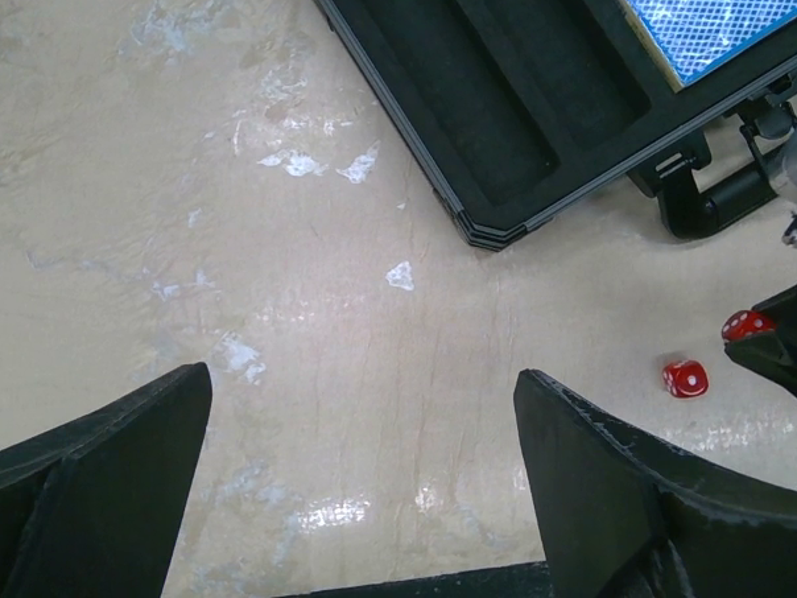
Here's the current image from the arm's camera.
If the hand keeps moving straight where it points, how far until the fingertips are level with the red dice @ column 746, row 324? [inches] 3.4 inches
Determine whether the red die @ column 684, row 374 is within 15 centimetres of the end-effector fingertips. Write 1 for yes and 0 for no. 0
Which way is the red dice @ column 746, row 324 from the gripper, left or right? right
